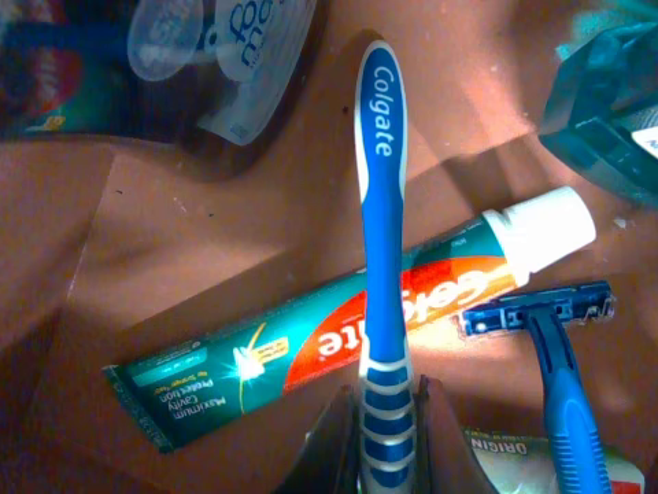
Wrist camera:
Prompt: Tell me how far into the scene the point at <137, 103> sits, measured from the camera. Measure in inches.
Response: Roughly 2.6 in from the viewpoint.

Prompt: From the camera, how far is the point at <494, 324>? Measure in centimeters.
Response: Its depth is about 12.6 cm.

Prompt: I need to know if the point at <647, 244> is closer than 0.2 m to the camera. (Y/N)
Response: Y

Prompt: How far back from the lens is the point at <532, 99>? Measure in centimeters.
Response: 12.1 cm, roughly.

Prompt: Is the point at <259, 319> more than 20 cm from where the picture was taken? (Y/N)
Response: N

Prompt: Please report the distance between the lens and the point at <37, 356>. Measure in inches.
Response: Its depth is about 5.8 in.

